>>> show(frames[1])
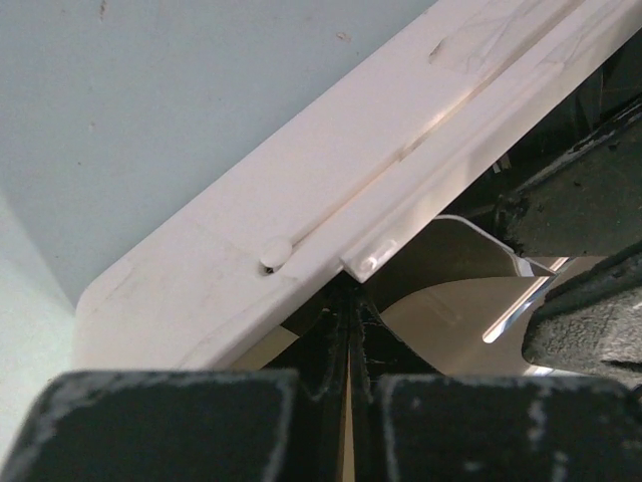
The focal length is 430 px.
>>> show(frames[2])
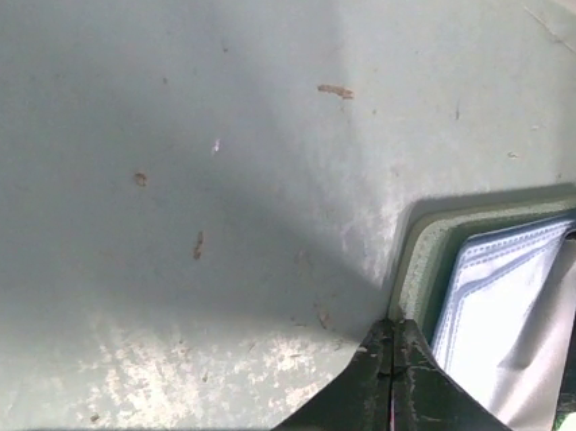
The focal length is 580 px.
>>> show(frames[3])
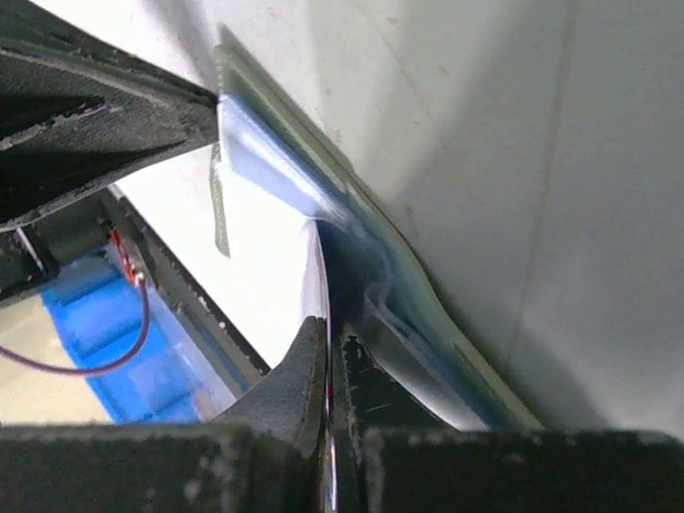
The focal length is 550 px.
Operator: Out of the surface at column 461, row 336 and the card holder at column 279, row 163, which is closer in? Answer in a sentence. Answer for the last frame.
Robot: Of the surface at column 461, row 336 and the card holder at column 279, row 163, nearest the camera position is the surface at column 461, row 336.
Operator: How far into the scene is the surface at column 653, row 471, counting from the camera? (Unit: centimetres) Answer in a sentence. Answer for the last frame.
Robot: The estimated depth of the surface at column 653, row 471 from the camera is 3.3 cm.
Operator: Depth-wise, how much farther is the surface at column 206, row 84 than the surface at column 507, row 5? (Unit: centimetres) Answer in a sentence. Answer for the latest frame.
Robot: The surface at column 206, row 84 is farther from the camera than the surface at column 507, row 5 by 10.1 cm.
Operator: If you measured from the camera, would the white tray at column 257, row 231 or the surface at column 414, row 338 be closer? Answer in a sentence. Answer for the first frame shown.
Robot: Out of the white tray at column 257, row 231 and the surface at column 414, row 338, closest to the camera is the white tray at column 257, row 231.
